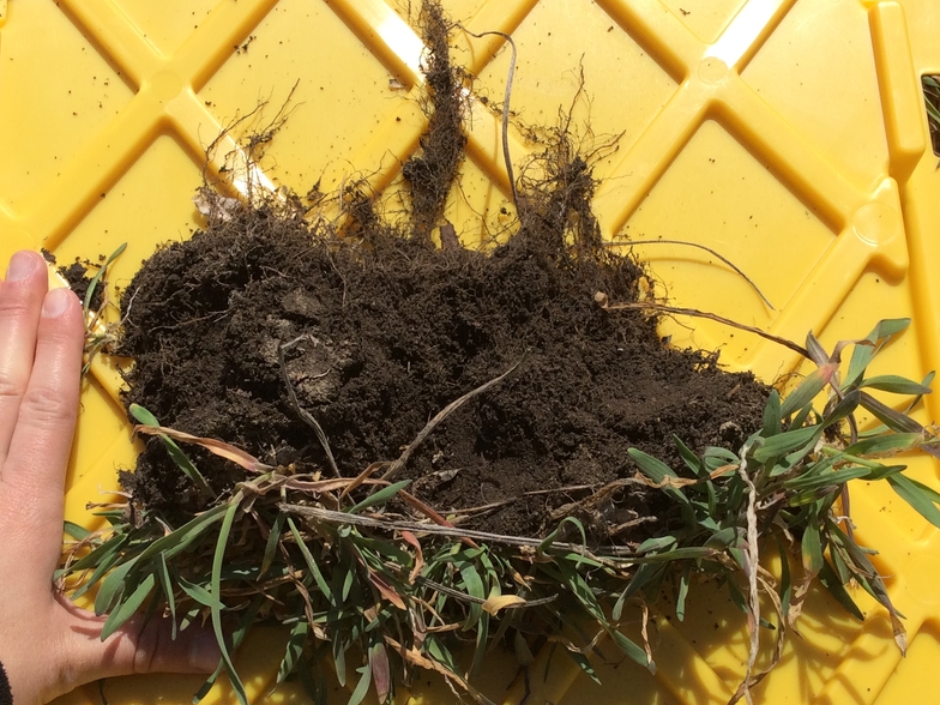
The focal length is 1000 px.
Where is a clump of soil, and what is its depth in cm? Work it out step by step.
Location: (425, 347)
Opposite edges: (125, 324), (764, 387)
Span in the image = sqrt((764 - 125)**2 + (387 - 324)**2) = 642 px
True span ~ 24.0 cm
Depth = focal length * true span / span in the image = 1000 * 24.0 / 642 = 37.4 cm
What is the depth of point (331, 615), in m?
0.347
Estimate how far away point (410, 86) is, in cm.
43.1
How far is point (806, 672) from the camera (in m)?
0.384
